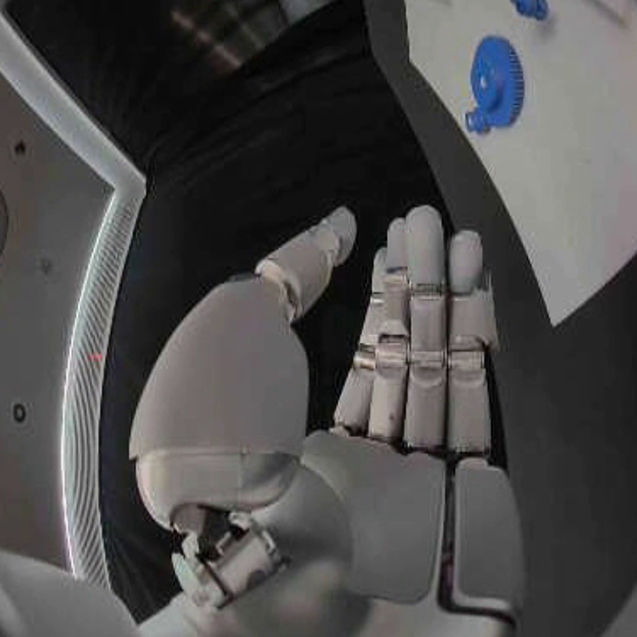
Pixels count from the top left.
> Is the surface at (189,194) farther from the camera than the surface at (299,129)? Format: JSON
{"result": true}
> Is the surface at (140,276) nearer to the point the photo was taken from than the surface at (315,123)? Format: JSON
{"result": false}
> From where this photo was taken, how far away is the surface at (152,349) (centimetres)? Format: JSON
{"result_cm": 105.5}
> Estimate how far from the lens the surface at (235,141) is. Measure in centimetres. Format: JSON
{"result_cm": 114.0}
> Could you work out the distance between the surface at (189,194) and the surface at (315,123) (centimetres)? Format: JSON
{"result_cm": 80.4}
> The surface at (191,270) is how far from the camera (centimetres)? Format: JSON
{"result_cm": 104.5}
